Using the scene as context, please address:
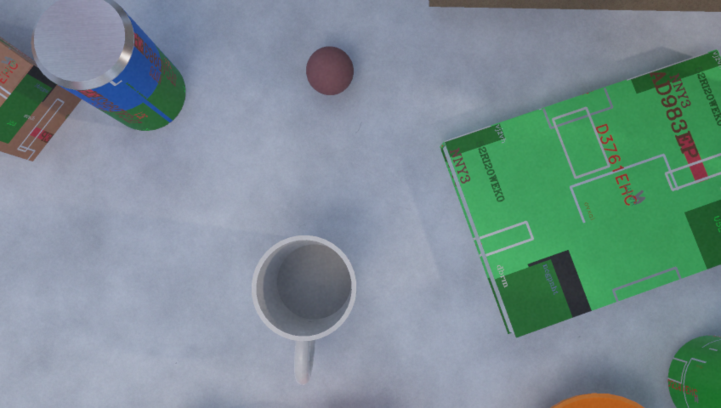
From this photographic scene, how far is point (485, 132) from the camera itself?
0.451m

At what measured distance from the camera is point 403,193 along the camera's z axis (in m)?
0.469

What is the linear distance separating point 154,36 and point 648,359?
0.504m

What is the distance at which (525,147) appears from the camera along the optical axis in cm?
45.1

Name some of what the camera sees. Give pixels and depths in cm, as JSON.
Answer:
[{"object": "can", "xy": [108, 62], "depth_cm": 35.1}, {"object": "book", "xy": [596, 194], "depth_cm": 44.8}, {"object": "mug", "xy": [303, 294], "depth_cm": 45.4}, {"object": "ball", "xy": [329, 70], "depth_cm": 43.9}]

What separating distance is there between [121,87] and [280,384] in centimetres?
25.9

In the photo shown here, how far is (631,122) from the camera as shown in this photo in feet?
1.491

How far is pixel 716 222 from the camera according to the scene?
17.61 inches

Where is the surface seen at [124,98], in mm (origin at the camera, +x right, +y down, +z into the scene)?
(-165, -74, 384)

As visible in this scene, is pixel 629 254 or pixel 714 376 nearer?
pixel 714 376

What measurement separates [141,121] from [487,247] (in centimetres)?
29.4

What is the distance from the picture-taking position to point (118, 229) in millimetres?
461

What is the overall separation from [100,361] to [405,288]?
25.7cm

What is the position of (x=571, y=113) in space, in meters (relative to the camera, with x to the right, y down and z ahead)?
(0.175, -0.075, 0.454)

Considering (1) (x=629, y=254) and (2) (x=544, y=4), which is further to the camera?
(2) (x=544, y=4)

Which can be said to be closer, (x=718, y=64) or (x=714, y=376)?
(x=714, y=376)

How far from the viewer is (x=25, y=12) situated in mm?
479

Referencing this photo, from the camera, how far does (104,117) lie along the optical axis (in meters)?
0.471
